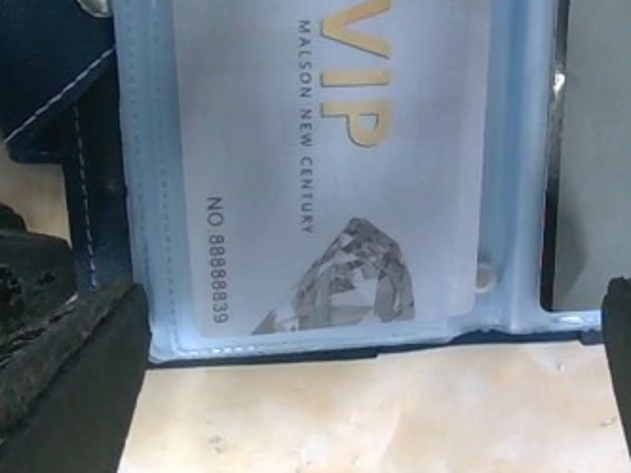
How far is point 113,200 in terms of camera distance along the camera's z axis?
148 mm

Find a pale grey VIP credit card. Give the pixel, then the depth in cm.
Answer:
(335, 95), 14.2 cm

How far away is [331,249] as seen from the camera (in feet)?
0.50

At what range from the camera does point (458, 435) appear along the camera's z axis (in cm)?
18.7

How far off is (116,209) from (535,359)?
0.10 metres

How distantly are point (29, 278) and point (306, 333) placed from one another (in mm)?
50

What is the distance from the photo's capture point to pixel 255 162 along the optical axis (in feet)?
0.47

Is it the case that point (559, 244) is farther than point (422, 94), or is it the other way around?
point (559, 244)

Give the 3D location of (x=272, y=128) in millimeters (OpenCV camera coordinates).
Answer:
(-7, -19, 142)

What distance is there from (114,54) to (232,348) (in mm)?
58

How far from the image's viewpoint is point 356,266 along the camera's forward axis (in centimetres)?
15.6

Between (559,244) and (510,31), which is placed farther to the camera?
(559,244)

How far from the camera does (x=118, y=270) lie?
6.05 inches

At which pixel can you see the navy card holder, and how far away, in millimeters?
[35, 50], 134 millimeters

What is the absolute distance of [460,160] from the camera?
150mm

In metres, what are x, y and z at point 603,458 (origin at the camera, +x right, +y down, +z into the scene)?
(0.069, 0.053, 0.192)

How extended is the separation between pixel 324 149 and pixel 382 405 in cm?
6.5

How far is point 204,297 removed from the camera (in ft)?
0.50

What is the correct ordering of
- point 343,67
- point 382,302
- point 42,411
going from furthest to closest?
1. point 382,302
2. point 343,67
3. point 42,411
